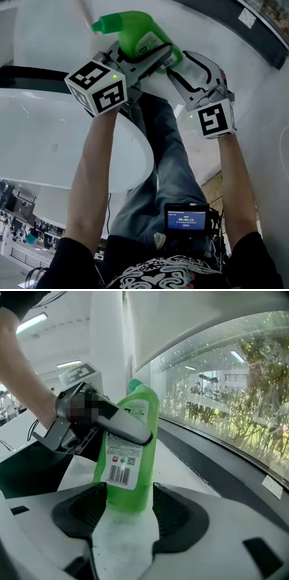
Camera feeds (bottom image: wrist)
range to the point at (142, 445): 9.8 cm
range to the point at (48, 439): 8.7 cm
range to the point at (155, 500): 8.6 cm
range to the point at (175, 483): 20.1 cm
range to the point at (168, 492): 7.0 cm
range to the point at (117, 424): 9.5 cm
